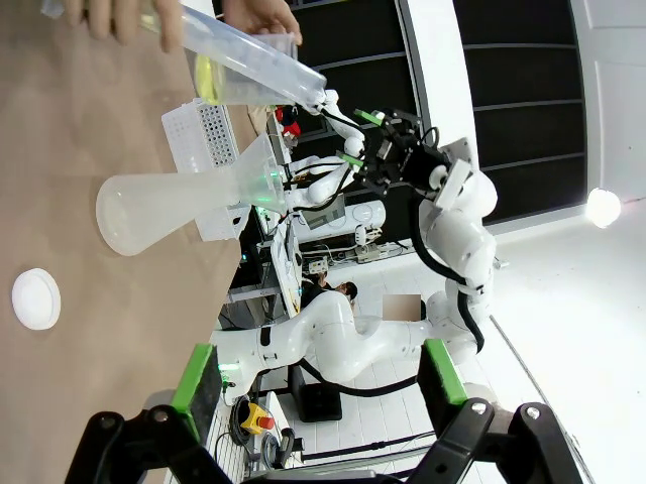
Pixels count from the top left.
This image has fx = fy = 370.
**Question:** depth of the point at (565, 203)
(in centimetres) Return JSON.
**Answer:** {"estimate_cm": 495.2}

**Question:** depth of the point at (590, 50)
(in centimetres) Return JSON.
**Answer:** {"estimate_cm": 365.3}

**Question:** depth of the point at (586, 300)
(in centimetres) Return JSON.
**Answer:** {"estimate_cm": 338.4}

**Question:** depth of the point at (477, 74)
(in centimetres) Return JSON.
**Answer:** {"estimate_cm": 401.0}

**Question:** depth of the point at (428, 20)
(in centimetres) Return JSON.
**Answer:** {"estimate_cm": 358.8}

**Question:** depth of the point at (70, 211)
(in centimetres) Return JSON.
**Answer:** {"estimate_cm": 32.4}

